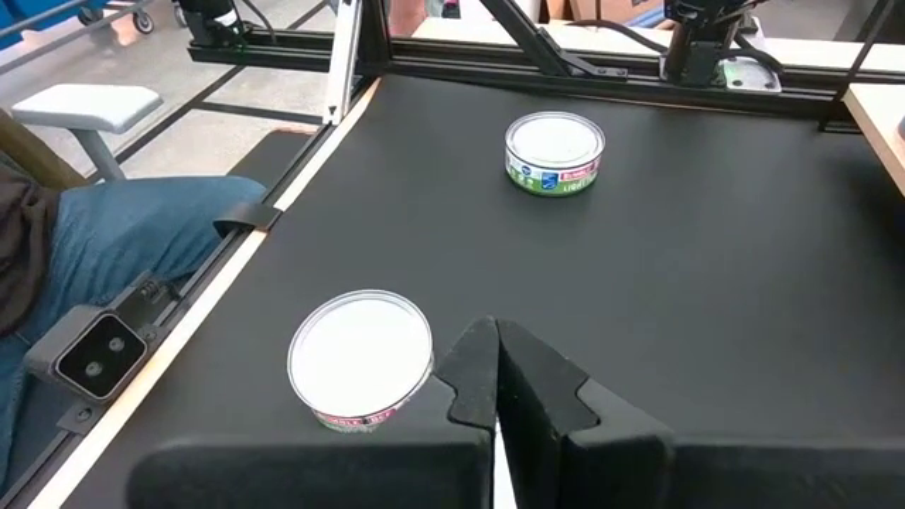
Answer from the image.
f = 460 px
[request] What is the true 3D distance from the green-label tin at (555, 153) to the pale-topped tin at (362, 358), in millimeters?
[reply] Roughly 236 mm.
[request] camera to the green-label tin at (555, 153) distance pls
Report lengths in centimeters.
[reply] Roughly 38.9 cm.
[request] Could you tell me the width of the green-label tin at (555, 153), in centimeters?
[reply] Roughly 8.1 cm.
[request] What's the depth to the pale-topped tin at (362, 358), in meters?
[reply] Roughly 0.269 m.
